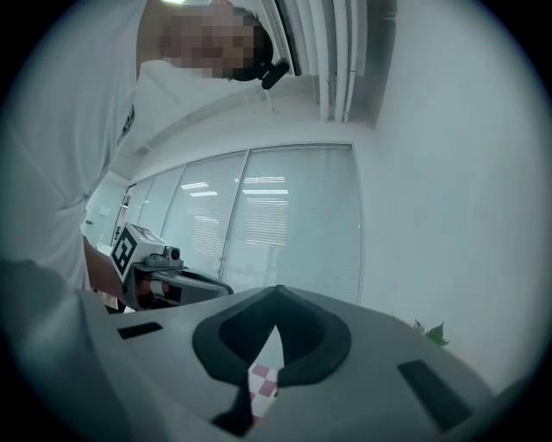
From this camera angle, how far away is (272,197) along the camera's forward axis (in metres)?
0.939

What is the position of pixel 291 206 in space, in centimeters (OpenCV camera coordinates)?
(9.3, -10.0, 89.0)

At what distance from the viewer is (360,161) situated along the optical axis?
0.808 meters

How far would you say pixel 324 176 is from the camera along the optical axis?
882mm

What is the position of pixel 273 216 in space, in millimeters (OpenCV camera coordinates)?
(-27, -35, 903)

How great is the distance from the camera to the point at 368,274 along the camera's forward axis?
653 mm

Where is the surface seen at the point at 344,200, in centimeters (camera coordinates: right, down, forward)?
(44.8, -13.8, 81.1)

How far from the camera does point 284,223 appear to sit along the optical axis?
0.874 meters

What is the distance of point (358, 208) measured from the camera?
0.776m

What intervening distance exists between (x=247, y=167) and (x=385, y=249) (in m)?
1.198

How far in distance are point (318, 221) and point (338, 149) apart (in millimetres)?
610

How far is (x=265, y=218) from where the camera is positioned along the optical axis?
0.914 metres

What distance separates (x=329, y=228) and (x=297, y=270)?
1.102ft

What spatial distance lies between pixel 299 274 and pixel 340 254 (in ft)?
0.930

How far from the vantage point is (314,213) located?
2.766 ft

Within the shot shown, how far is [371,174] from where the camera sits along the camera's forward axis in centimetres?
76.3

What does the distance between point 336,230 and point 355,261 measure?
229 mm

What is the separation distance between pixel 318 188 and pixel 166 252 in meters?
0.888
